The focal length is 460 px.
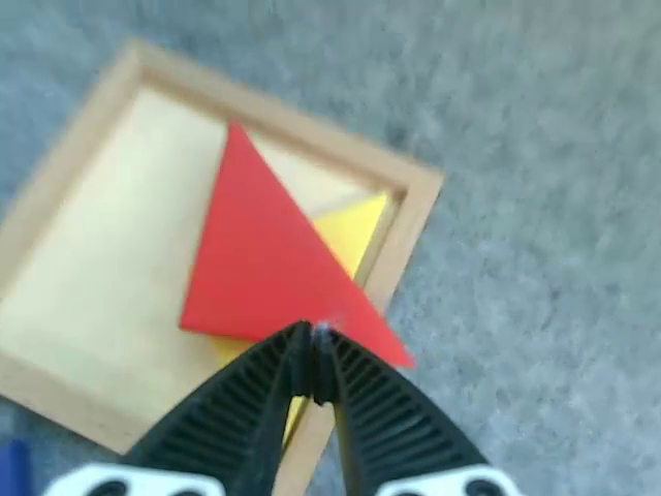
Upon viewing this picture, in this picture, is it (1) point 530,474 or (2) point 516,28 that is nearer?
(1) point 530,474

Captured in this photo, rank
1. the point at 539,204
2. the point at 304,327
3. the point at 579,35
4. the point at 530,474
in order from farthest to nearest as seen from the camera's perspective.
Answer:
the point at 579,35 > the point at 539,204 > the point at 530,474 > the point at 304,327

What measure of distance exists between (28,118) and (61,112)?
1.1 centimetres

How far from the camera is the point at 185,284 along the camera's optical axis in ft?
0.497

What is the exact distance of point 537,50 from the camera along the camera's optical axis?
0.185 meters

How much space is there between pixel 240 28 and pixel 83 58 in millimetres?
59

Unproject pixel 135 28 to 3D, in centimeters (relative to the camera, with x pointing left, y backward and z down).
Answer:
(7.8, -17.7, -8.3)

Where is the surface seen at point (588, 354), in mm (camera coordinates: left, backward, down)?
(-82, -155, 35)

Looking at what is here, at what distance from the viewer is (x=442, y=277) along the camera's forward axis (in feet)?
0.522

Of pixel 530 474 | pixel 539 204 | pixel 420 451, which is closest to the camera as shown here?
pixel 420 451

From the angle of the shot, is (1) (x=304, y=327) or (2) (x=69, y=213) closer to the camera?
(1) (x=304, y=327)

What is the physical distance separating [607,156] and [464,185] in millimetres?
56

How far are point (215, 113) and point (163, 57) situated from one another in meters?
0.027

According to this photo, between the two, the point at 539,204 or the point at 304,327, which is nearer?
the point at 304,327

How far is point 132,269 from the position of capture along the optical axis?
152 mm

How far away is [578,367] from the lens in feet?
0.505

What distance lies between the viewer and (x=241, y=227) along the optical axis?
0.138 meters

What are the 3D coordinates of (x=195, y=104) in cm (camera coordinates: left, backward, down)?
(5.2, -16.6, -5.1)

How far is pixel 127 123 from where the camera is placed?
0.164 meters

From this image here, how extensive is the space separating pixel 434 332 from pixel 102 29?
6.49 inches

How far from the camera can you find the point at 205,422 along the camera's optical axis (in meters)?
0.086

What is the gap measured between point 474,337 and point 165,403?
10.0 centimetres

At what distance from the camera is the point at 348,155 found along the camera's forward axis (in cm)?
16.0
